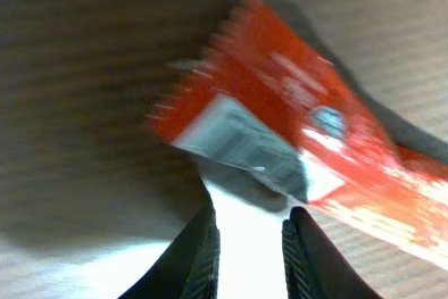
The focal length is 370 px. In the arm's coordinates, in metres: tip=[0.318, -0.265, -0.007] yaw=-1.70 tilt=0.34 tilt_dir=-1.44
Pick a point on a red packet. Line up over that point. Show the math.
Red packet: pixel (263, 111)
Spot straight below the gripper: (240, 219)
Gap right in the image ≈ 0.001 m
Gap up in the image ≈ 0.036 m
Image right, in the arm's axes = (cos(yaw), sin(yaw)) = (cos(-1.70), sin(-1.70)) = (-0.129, -0.992)
Image up, in the arm's axes = (-sin(yaw), cos(yaw)) = (0.992, -0.129)
Move = gap right × image right + gap up × image up = 0.001 × (-0.129, -0.992) + 0.036 × (0.992, -0.129) = (0.036, -0.006) m
New position = tip + move = (0.318, -0.265) + (0.036, -0.006) = (0.354, -0.271) m
Distance to move = √(0.036² + (-0.006)²) = 0.036 m
Lined up before moving (within 0.02 m)? 0.036 ≥ 0.02, so no
